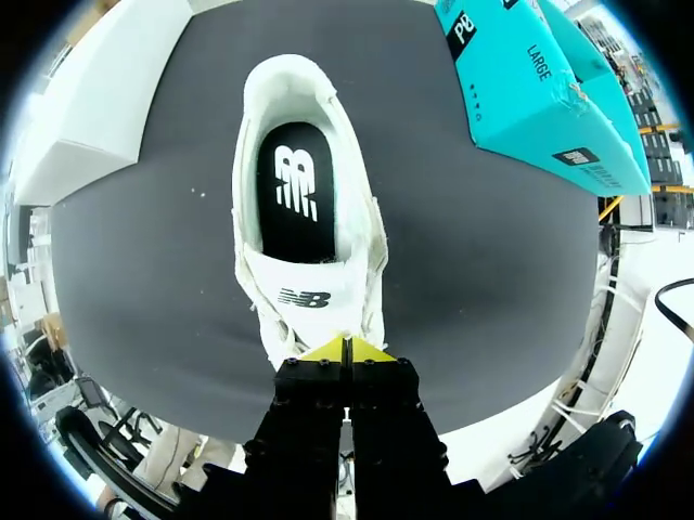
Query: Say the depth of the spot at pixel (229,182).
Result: 19.6 cm
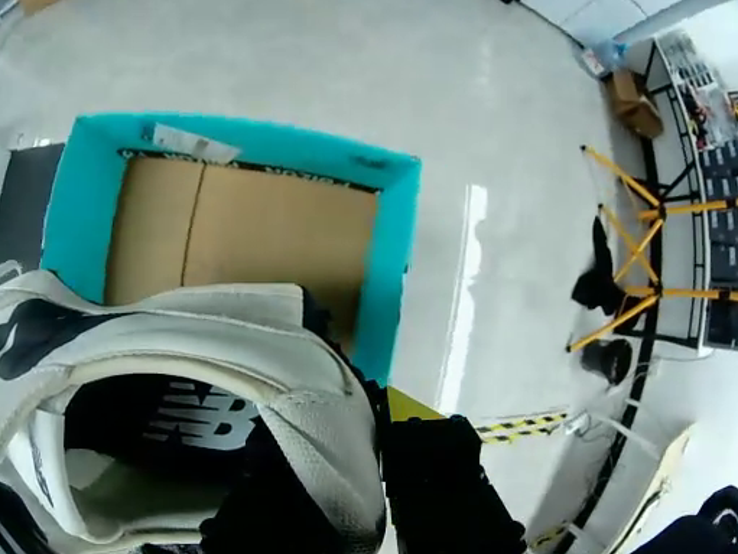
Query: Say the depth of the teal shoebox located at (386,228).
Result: 35.6 cm
